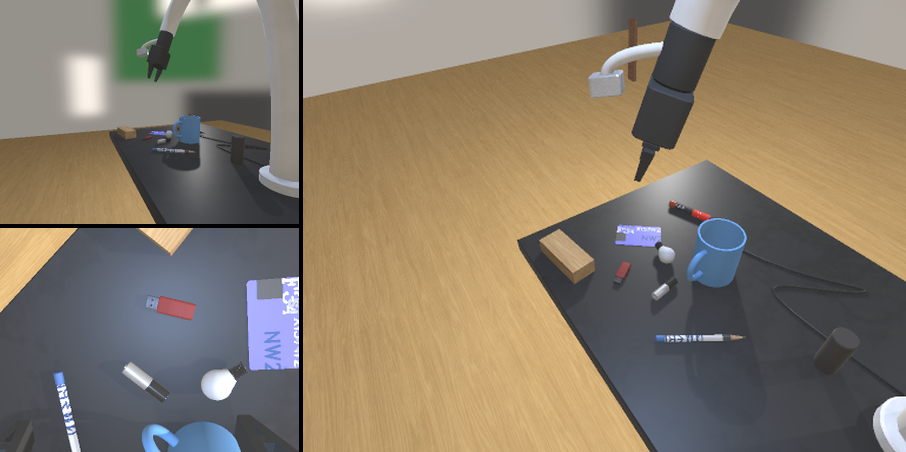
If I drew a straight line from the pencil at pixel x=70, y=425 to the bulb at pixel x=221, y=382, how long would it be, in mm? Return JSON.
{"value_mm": 163}

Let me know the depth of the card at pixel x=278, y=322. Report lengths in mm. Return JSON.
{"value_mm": 302}

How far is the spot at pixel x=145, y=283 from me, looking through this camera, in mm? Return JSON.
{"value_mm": 308}

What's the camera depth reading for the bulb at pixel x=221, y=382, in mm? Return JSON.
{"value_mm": 290}

